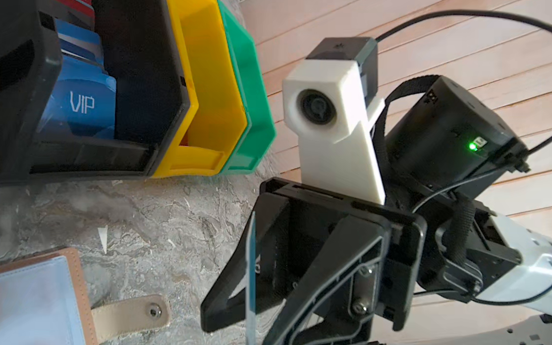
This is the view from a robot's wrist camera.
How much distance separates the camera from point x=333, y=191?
206 mm or so.
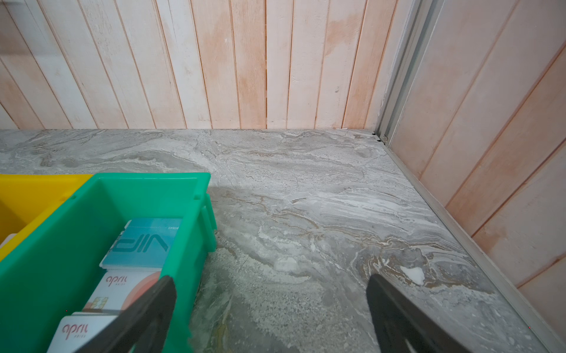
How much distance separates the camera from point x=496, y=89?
256 mm or so.
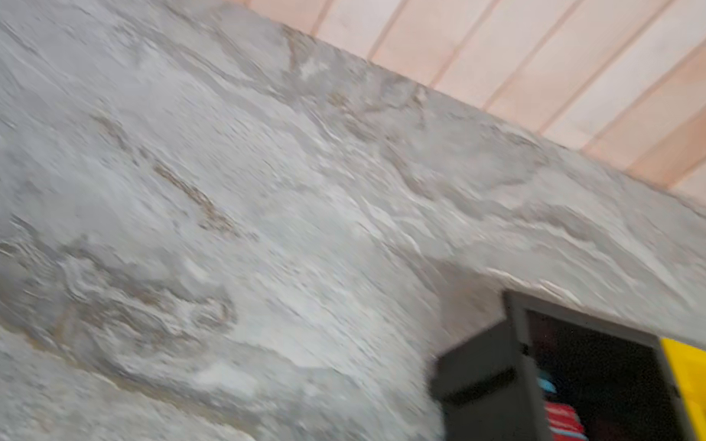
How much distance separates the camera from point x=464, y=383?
321 mm or so.
